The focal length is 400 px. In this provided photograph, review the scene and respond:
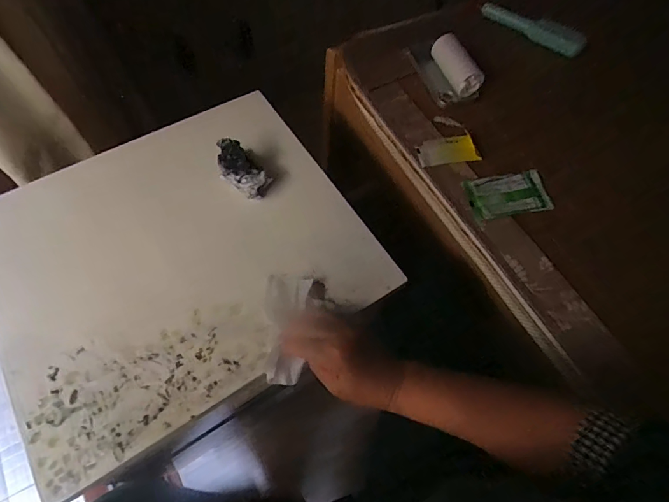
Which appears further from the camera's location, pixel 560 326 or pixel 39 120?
pixel 39 120

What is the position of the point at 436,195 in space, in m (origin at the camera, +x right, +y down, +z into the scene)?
(0.149, -0.081, 0.583)

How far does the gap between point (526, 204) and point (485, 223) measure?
2.35 inches

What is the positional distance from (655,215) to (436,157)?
0.885ft

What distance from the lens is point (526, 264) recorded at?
0.52 meters

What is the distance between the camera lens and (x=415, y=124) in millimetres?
603

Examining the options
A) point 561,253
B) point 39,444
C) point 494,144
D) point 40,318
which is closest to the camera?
point 39,444

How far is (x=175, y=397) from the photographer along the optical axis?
1.398ft

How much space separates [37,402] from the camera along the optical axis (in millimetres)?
417

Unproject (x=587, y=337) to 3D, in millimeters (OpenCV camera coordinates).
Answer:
(293, 100, 461)

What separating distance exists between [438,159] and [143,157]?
1.402 feet

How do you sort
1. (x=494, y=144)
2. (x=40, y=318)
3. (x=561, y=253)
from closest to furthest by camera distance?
(x=40, y=318) → (x=561, y=253) → (x=494, y=144)

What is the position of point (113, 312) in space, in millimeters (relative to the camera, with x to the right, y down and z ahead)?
(-260, 72, 469)

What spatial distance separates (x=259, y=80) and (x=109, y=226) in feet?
1.48

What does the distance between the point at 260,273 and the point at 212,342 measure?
0.10m

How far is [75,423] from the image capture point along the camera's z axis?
41.1 cm

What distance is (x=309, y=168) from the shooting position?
57.1 centimetres

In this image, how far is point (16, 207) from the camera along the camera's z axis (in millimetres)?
519

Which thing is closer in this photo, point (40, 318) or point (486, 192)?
point (40, 318)

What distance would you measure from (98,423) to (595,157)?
0.63 meters

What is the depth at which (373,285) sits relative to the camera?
497 millimetres

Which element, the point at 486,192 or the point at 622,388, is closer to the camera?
the point at 622,388

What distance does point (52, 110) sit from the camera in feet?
1.77
